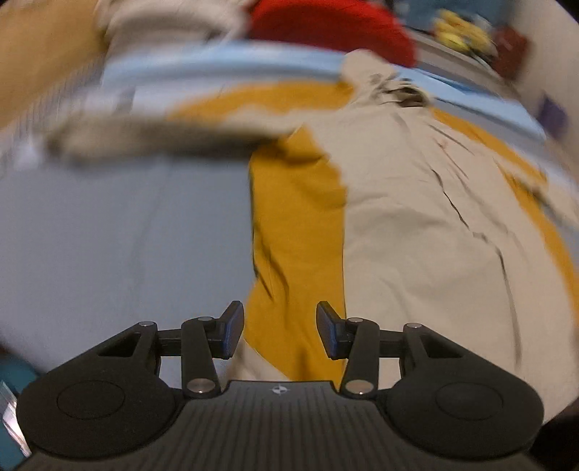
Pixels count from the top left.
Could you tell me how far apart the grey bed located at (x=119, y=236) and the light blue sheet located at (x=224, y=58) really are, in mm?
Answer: Measured in 3D, the distance from the grey bed located at (x=119, y=236) to the light blue sheet located at (x=224, y=58) is 620 mm.
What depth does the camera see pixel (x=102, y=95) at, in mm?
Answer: Seen from the camera, pixel (x=102, y=95) lies at a depth of 498 mm.
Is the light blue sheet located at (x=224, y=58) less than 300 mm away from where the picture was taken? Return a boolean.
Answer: false
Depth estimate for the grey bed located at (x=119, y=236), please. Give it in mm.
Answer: The distance from the camera to the grey bed located at (x=119, y=236) is 263 mm.
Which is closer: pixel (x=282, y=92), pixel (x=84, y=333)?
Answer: The nearer to the camera, of pixel (x=282, y=92) and pixel (x=84, y=333), is pixel (x=84, y=333).
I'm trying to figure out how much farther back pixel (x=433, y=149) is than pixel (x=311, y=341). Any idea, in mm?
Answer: The depth gap between pixel (x=311, y=341) and the farther pixel (x=433, y=149) is 213 mm.
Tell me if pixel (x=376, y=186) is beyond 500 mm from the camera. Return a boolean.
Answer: false
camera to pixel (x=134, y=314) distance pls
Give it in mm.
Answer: Looking through the camera, pixel (x=134, y=314) is about 214 mm away.
